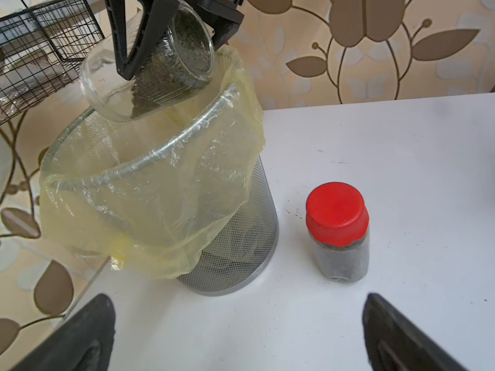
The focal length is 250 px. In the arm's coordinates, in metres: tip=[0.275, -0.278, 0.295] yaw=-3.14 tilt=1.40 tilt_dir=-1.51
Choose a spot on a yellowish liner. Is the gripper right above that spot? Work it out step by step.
Yellowish liner: pixel (152, 213)
Going straight down, the gripper lands: below the image
Error right in the image ≈ -0.099 m
Error up in the image ≈ 0.112 m
Image right, in the arm's axes = (cos(yaw), sin(yaw)) = (cos(-3.14), sin(-3.14)) = (-1.000, -0.002)
Image up, in the arm's axes = (-sin(yaw), cos(yaw)) = (0.002, -1.000)
Move = error right × image right + error up × image up = -0.099 × (-1.000, -0.002) + 0.112 × (0.002, -1.000) = (0.099, -0.112) m
Target = tip + move = (0.275, -0.278) + (0.099, -0.112) = (0.374, -0.390) m
Length of the move = √(0.099² + (-0.112)²) = 0.149 m
Lined up (within 0.02 m)? 0.149 ≥ 0.02, so no
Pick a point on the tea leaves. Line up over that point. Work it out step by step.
Tea leaves: pixel (187, 41)
Going straight down, the gripper lands: below the image
Error right in the image ≈ -0.027 m
Error up in the image ≈ 0.193 m
Image right, in the arm's axes = (cos(yaw), sin(yaw)) = (cos(-3.14), sin(-3.14)) = (-1.000, -0.002)
Image up, in the arm's axes = (-sin(yaw), cos(yaw)) = (0.002, -1.000)
Move = error right × image right + error up × image up = -0.027 × (-1.000, -0.002) + 0.193 × (0.002, -1.000) = (0.027, -0.193) m
Target = tip + move = (0.275, -0.278) + (0.027, -0.193) = (0.302, -0.471) m
Length of the move = √(0.027² + (-0.193)²) = 0.195 m
Already lined up (within 0.02 m)? 0.195 ≥ 0.02, so no
